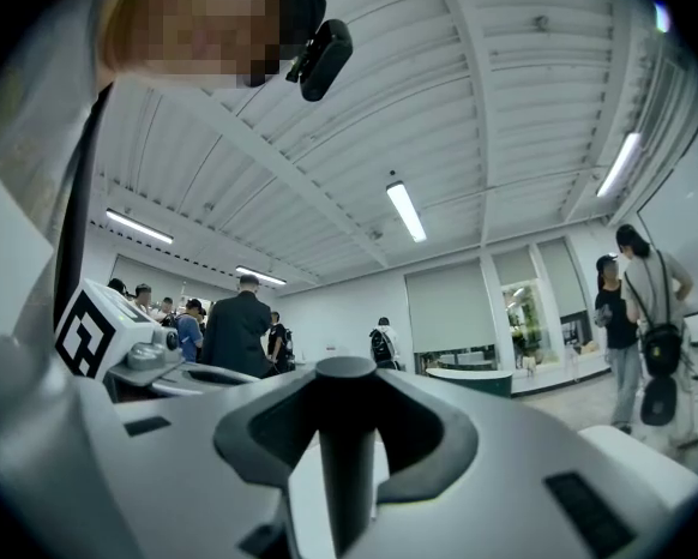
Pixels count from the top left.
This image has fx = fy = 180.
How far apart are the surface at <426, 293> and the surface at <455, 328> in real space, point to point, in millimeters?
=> approx 875 mm
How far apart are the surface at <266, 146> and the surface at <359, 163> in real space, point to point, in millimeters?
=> approx 939 mm
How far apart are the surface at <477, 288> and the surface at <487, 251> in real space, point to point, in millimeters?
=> approx 752 mm
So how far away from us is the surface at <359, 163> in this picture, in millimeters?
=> 1715 mm or so.
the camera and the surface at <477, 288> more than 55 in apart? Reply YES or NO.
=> YES.
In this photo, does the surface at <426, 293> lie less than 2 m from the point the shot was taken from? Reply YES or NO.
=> NO.
